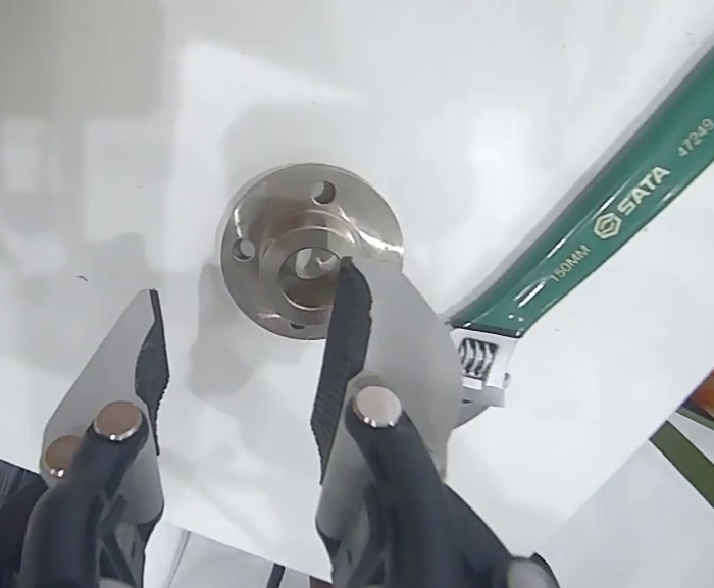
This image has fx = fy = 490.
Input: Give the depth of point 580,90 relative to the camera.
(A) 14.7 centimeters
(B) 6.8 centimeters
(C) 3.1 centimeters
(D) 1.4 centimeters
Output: A
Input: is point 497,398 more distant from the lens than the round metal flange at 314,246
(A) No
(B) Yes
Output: B
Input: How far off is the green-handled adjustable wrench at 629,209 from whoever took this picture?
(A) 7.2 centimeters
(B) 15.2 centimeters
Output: B
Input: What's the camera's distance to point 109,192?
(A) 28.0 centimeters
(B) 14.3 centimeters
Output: B
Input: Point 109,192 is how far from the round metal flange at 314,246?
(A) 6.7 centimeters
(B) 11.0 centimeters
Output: A
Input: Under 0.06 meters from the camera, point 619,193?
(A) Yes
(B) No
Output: B
